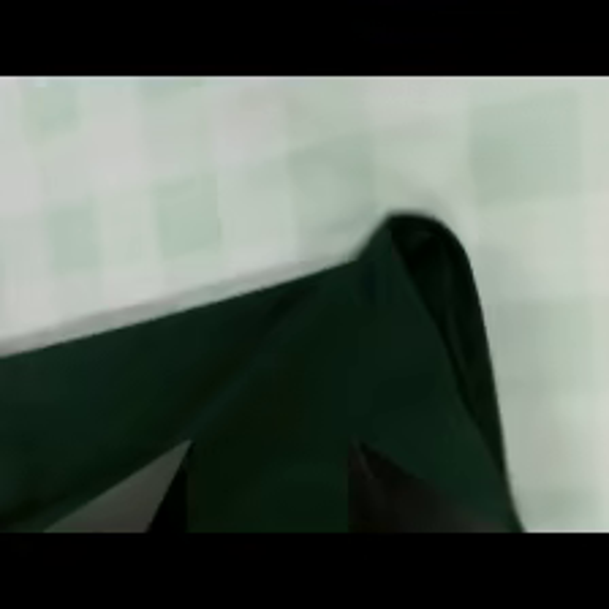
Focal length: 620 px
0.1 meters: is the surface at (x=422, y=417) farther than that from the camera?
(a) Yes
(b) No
a
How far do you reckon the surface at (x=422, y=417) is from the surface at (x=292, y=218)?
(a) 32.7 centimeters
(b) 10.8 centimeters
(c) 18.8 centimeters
b
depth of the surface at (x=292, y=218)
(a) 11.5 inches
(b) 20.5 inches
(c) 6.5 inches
a
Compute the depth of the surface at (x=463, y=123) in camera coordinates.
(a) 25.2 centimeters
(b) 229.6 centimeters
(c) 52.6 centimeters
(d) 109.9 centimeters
a
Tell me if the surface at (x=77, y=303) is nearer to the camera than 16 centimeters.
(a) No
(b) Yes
a
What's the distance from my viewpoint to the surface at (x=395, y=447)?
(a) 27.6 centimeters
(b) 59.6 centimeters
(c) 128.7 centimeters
a
